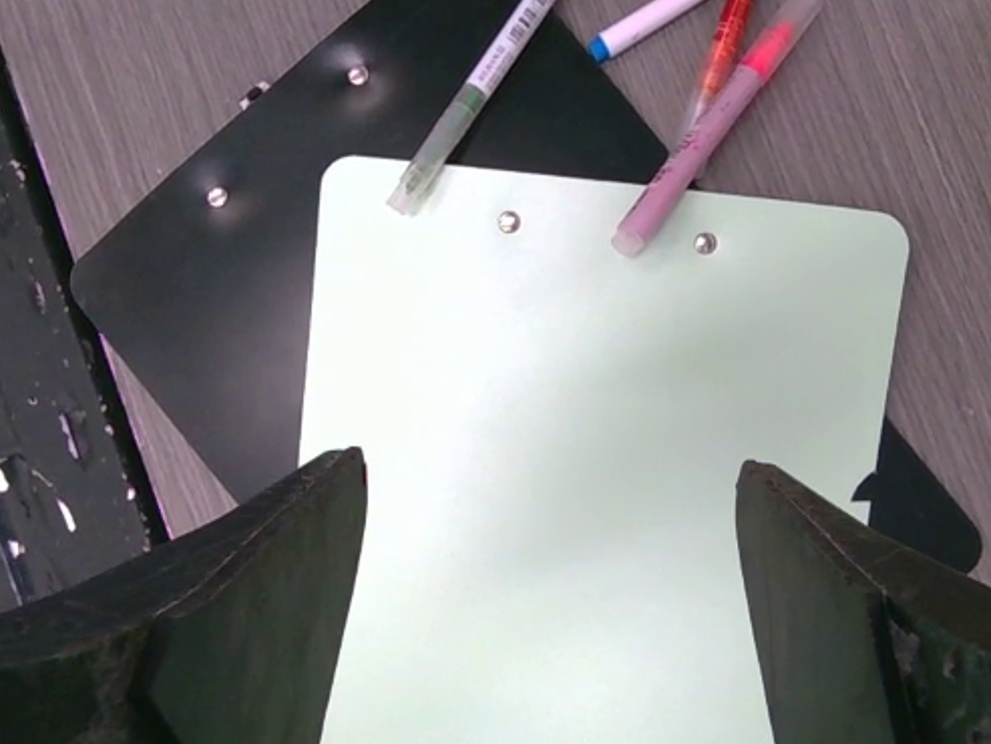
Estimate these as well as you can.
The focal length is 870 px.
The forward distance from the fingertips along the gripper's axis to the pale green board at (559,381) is 5 inches.
